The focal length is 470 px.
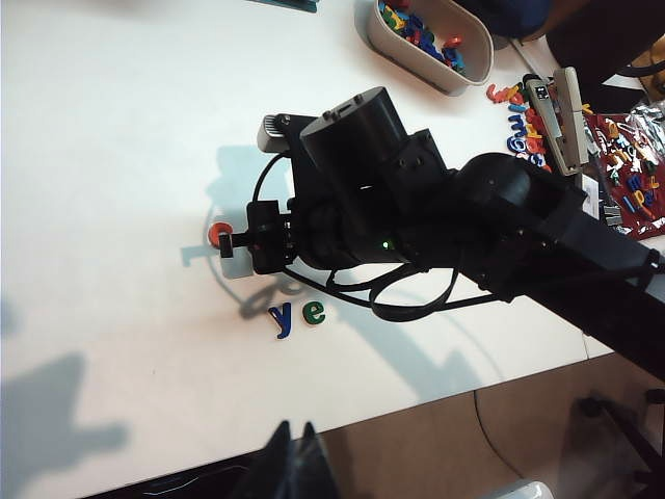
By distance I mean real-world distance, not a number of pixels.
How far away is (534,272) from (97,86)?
41.4 centimetres

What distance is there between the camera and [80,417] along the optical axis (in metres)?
0.371

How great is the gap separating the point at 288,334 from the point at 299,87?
0.929 ft

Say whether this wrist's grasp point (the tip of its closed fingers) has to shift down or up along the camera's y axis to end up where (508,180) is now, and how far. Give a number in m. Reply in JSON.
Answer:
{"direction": "up", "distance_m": 0.075}

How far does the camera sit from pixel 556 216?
23.8 cm

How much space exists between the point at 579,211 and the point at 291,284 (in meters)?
0.297

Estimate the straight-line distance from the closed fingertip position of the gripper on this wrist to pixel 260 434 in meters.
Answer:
0.367

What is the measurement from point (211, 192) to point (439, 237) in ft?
0.917

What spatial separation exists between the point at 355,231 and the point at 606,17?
0.689m

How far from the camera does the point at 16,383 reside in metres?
0.357

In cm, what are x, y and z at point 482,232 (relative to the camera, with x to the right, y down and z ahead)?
(7.2, -0.9, 24.2)

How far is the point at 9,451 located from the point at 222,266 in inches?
8.44

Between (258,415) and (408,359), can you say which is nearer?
(258,415)

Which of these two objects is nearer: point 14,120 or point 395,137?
point 395,137

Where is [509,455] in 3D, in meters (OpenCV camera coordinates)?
(0.539, 0.657, 1.520)

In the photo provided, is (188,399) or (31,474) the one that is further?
(188,399)

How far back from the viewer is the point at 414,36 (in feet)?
2.066

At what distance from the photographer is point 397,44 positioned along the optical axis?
58.9 cm

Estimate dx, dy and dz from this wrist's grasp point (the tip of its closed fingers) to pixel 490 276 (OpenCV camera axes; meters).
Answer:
(0.088, -0.025, 0.154)

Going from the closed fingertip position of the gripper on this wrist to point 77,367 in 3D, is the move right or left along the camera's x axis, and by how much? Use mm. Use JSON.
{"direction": "left", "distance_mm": 201}

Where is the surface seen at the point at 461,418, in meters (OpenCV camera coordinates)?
(0.373, 0.520, 1.469)

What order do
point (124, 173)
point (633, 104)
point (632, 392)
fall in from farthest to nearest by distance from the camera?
point (632, 392), point (633, 104), point (124, 173)

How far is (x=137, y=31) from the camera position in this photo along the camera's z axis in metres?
0.470

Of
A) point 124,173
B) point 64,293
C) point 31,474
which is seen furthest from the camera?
point 124,173

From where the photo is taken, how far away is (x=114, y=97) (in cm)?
44.4

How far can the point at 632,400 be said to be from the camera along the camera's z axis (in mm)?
1870

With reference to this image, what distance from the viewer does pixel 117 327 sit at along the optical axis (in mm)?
398
